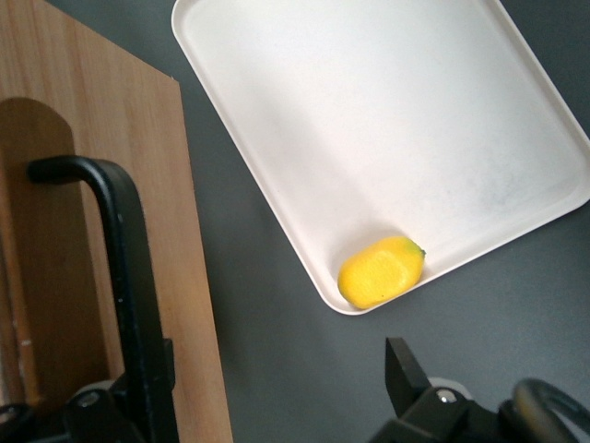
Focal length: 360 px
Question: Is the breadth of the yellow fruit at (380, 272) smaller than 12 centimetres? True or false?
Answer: True.

